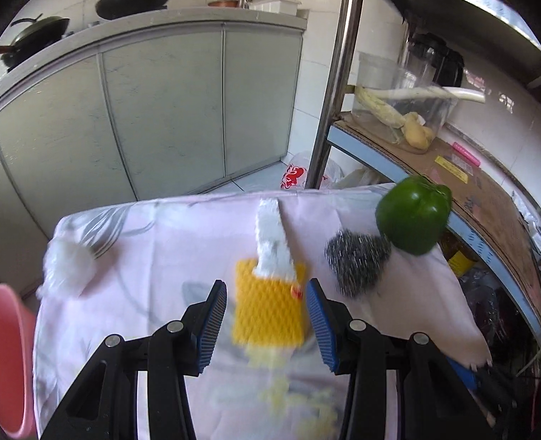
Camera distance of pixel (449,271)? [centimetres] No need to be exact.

21 cm

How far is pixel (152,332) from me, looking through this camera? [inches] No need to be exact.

6 in

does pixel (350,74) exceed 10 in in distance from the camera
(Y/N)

Y

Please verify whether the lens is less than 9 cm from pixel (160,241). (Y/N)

N

